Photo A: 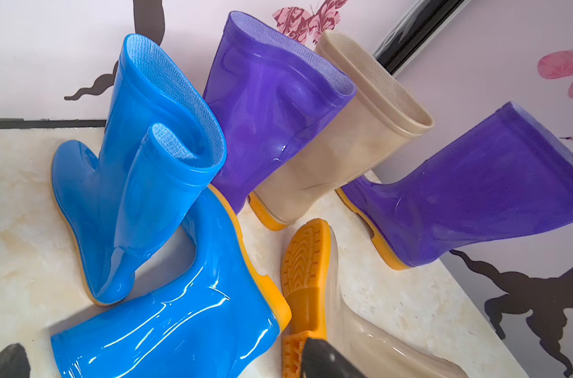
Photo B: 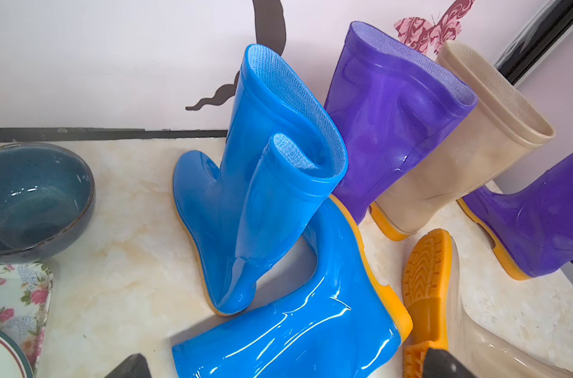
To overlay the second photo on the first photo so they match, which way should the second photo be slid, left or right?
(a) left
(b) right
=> a
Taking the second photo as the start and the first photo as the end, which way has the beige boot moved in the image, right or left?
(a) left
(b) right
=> a
